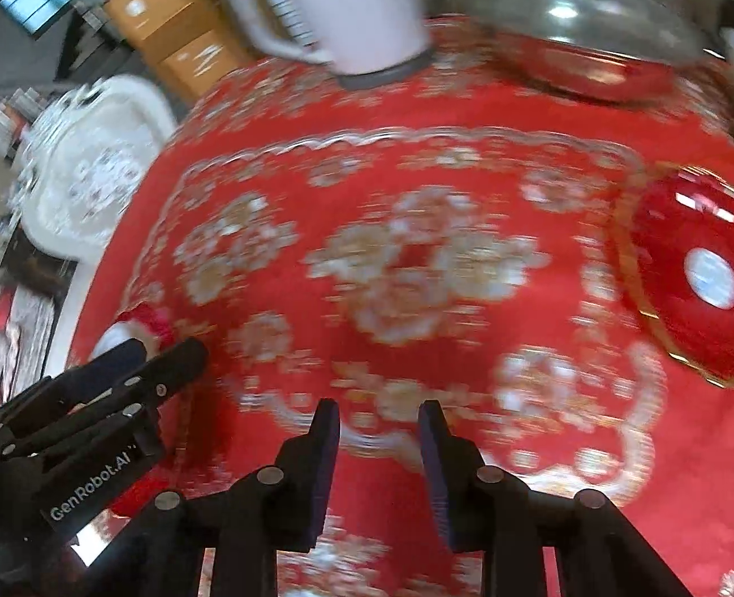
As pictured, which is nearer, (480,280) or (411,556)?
(411,556)

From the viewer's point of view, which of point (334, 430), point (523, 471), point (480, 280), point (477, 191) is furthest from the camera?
point (477, 191)

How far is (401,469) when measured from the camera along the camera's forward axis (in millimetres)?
193

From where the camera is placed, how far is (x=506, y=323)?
204 millimetres

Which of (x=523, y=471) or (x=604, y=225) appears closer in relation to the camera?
(x=523, y=471)

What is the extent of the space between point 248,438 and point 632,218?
1.086 ft

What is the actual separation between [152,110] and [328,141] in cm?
64.3

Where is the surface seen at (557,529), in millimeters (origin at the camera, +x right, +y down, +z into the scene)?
(46, 55, 61)

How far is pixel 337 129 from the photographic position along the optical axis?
0.341 meters

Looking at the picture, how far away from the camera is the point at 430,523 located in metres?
0.173

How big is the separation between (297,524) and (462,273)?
0.192m

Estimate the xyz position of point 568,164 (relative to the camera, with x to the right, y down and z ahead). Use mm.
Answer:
(159, -109, 229)

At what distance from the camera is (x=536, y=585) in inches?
1.63

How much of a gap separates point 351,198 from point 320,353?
0.135 m

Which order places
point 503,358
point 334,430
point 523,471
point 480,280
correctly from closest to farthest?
point 334,430 < point 523,471 < point 503,358 < point 480,280

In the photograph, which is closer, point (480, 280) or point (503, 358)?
point (503, 358)

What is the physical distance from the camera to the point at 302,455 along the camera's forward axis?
3.61 inches

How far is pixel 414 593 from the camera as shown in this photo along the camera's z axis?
156mm

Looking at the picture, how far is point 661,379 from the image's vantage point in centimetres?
15.1

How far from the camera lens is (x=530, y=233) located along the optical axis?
8.67 inches

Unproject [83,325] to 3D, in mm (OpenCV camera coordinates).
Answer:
(-459, 35, 424)

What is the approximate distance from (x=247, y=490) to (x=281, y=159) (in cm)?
35.2

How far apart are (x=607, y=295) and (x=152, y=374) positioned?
0.259 meters
